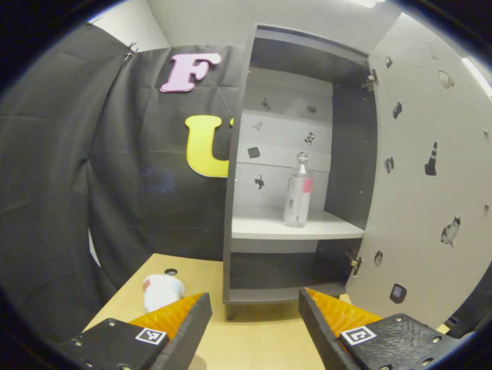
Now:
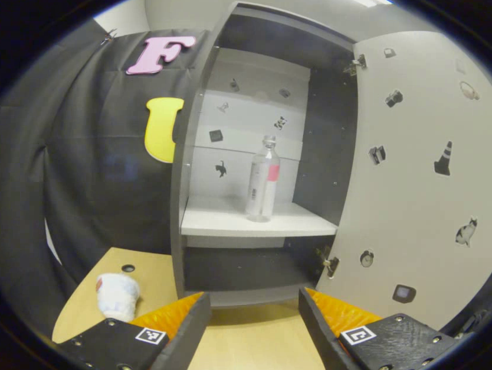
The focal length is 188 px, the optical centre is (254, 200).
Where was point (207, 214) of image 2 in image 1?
[251, 222]
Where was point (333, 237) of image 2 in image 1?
[360, 240]
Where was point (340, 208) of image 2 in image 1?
[366, 215]
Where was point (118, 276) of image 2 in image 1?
[166, 277]
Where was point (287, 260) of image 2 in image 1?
[318, 262]
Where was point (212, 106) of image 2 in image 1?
[248, 125]
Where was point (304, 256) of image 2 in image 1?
[335, 258]
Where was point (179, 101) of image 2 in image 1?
[216, 119]
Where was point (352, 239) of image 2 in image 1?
[374, 241]
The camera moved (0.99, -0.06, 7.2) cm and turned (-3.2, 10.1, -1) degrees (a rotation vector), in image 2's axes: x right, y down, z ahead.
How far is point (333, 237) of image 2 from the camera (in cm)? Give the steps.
In image 1: (360, 240)
Lens distortion: too large to triangulate
Depth ≈ 42.3 cm
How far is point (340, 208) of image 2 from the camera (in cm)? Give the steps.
In image 1: (366, 215)
Lens distortion: too large to triangulate
Depth ≈ 42.4 cm
